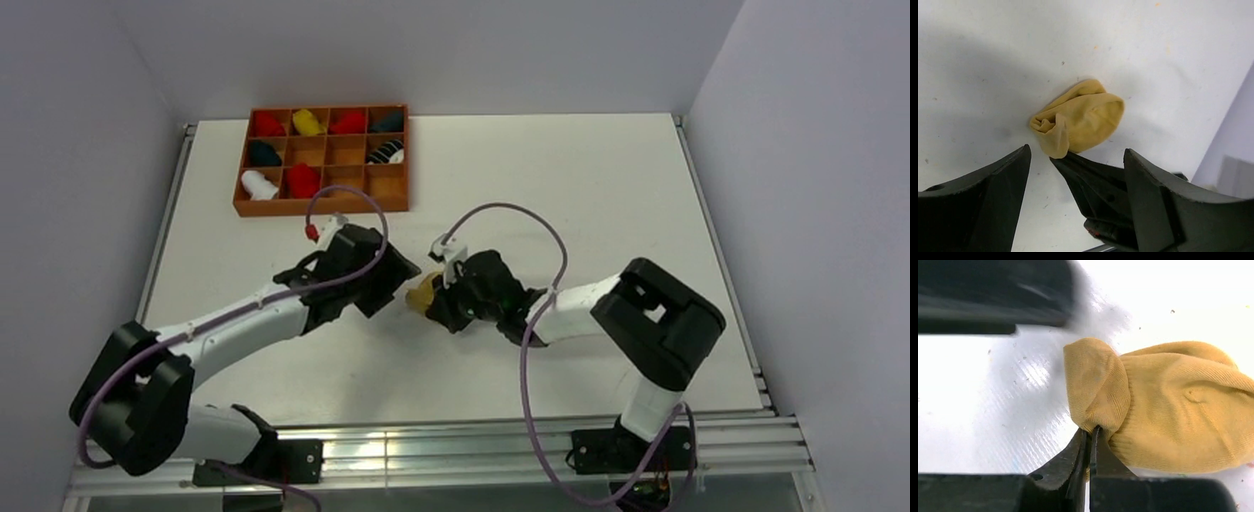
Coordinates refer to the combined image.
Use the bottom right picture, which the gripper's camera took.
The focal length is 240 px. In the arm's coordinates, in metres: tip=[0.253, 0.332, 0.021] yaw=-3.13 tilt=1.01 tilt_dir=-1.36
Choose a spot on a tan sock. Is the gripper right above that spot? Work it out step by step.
Tan sock: pixel (1185, 405)
Spot straight below the gripper: (1096, 433)
Gap right in the image ≈ 0.056 m
Gap up in the image ≈ 0.015 m
Image right, in the arm's axes = (cos(yaw), sin(yaw)) = (cos(-3.13), sin(-3.13)) = (-1.000, -0.012)
Image up, in the arm's axes = (-sin(yaw), cos(yaw)) = (0.012, -1.000)
Move = gap right × image right + gap up × image up = 0.056 × (-1.000, -0.012) + 0.015 × (0.012, -1.000) = (-0.056, -0.016) m
Goal = tip + move = (0.253, 0.332) + (-0.056, -0.016) = (0.197, 0.316) m
Distance to move = √((-0.056)² + (-0.016)²) = 0.058 m
Lined up (within 0.02 m)? 0.058 ≥ 0.02, so no
